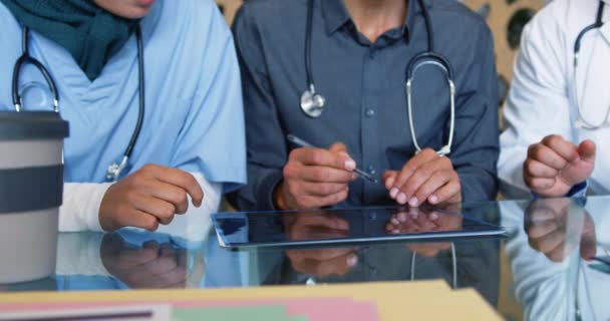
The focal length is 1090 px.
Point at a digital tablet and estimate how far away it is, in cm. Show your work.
Location: (346, 227)
Opposite edges: (216, 229), (503, 229)
Span in the image = 503 - 216 = 287 px
Real span ≈ 27.6 cm
Depth = focal length * real span / span in the image = 1090 * 27.6 / 287 = 104.8 cm
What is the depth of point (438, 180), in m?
1.209
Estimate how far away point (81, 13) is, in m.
1.194
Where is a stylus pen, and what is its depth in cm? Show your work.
Location: (310, 145)
Opposite edges: (287, 135), (378, 182)
Span in the image = sqrt((378 - 287)^2 + (182 - 135)^2) = 102 px
Real span ≈ 12.4 cm
Depth = focal length * real span / span in the image = 1090 * 12.4 / 102 = 132.5 cm
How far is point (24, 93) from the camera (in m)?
1.172
